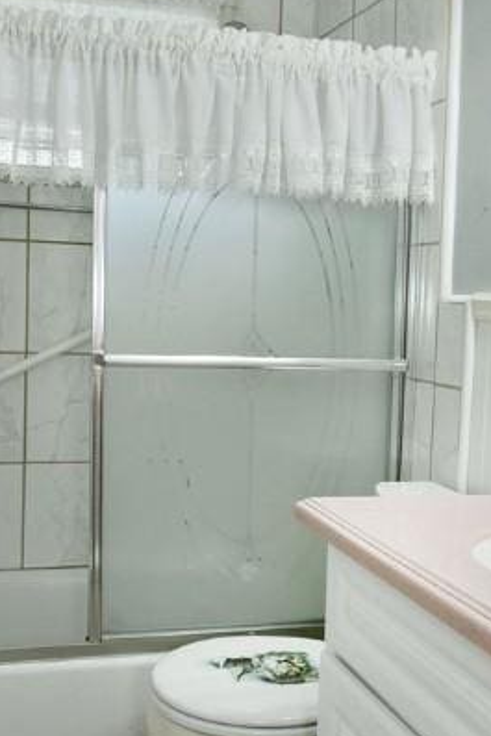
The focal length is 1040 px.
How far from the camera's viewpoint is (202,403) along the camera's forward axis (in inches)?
94.0

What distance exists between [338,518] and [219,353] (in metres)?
0.91

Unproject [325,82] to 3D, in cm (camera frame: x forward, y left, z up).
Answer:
(240, -17, 63)

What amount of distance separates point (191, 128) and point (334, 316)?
557 millimetres

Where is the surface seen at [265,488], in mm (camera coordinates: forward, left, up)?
(2463, -48, -287)

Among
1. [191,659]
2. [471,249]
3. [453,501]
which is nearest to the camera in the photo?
[453,501]

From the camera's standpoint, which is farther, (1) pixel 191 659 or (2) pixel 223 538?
(2) pixel 223 538

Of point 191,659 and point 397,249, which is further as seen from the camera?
point 397,249

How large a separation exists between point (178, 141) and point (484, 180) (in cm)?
67

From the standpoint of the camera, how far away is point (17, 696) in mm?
2264

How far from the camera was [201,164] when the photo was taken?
7.56 ft

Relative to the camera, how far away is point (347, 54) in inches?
94.7

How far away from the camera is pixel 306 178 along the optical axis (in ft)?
7.79

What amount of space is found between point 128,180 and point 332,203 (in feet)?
1.65

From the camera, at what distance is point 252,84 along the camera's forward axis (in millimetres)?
2327

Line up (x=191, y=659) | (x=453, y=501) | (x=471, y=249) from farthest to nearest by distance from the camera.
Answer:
(x=471, y=249) → (x=191, y=659) → (x=453, y=501)

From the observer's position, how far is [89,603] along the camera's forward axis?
2349 mm

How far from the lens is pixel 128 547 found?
2.36m

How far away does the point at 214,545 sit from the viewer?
2.43 meters

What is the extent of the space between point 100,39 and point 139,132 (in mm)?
203

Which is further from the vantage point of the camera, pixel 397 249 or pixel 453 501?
pixel 397 249

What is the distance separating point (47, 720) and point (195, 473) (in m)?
0.66

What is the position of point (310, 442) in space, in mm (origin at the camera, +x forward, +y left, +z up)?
(2507, -155, -180)
